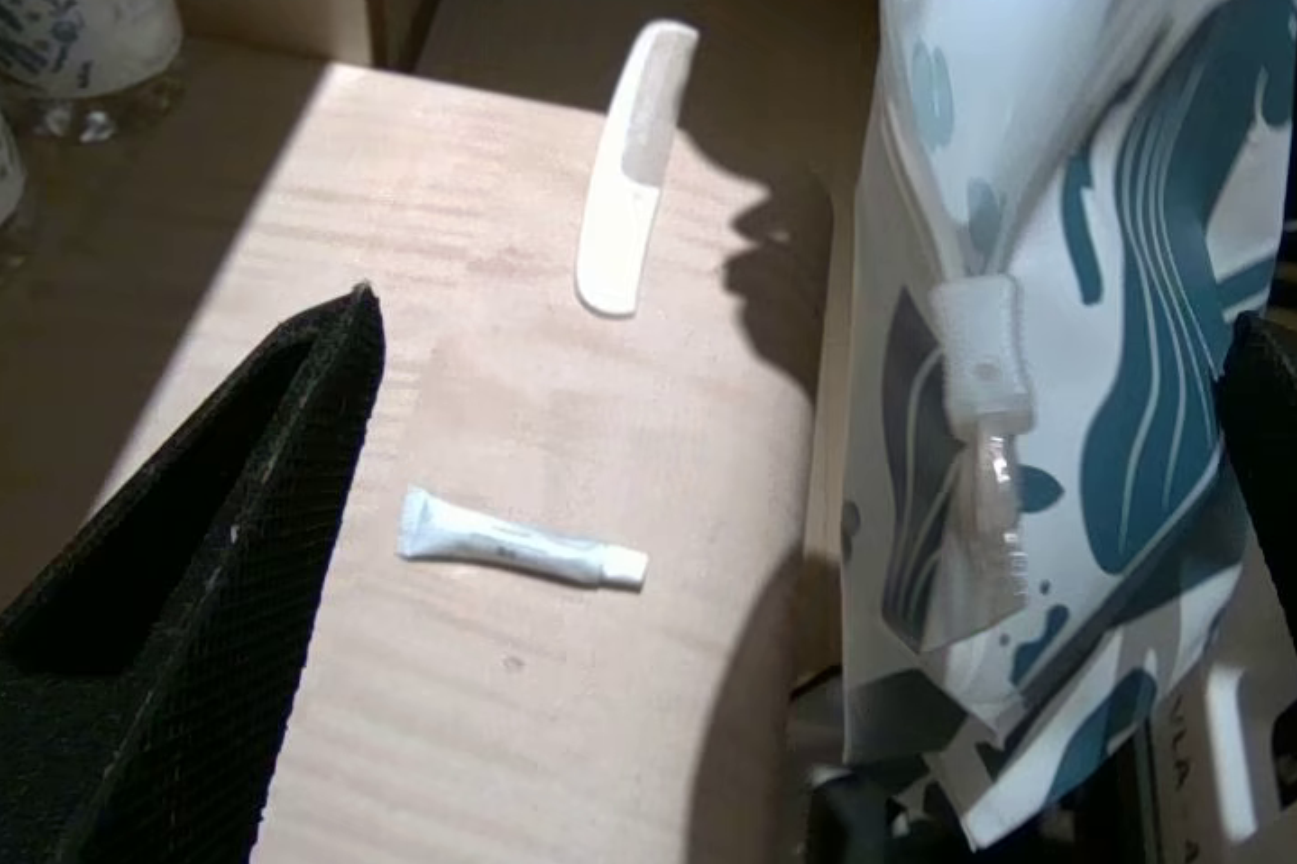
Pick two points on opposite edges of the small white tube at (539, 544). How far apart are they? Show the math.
Real span ≈ 7.2 cm
Edge pixels: (400, 522), (646, 561)
Span in the image = sqrt((646 - 400)^2 + (561 - 522)^2) = 249 px
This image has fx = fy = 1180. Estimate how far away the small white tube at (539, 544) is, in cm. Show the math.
Distance from the camera = focal length * real span / span in the image = 1180 * 7.2 / 249 = 34.1 cm
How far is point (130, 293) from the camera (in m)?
0.382
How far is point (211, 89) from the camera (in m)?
0.442
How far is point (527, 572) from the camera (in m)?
0.343
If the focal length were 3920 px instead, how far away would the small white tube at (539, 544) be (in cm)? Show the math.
Distance from the camera = focal length * real span / span in the image = 3920 * 7.2 / 249 = 113.3 cm
